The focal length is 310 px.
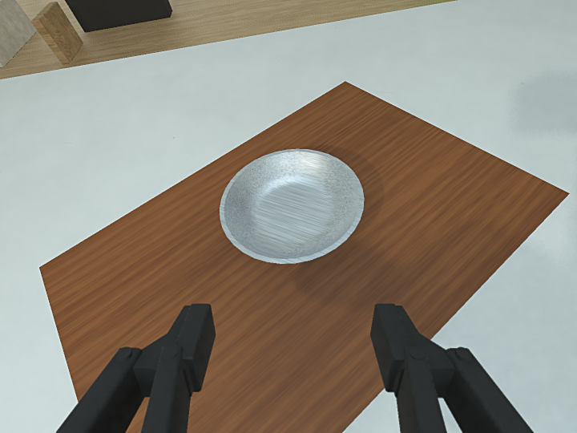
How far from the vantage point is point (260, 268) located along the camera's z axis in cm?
19.6

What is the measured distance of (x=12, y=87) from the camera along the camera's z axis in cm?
39.2

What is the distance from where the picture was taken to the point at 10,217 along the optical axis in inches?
9.98

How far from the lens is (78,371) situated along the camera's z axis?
173 millimetres

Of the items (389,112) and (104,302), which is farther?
(389,112)

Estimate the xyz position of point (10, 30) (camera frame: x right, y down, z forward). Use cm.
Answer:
(-181.4, -121.2, 201.2)

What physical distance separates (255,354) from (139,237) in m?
0.122

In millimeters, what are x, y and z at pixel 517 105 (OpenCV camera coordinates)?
(188, -91, 254)

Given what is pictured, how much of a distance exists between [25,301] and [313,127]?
0.247 m

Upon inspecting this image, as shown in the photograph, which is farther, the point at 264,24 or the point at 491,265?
the point at 264,24

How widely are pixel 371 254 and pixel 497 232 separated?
0.257ft

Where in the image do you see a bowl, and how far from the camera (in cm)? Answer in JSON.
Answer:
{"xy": [292, 206], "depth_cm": 21.7}

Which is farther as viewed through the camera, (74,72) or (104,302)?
(74,72)

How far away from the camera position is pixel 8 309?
20.3 cm

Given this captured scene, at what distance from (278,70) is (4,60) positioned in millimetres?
2532

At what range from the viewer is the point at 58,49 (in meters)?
1.771

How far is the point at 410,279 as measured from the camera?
0.179 metres

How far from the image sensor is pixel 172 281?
0.652 ft
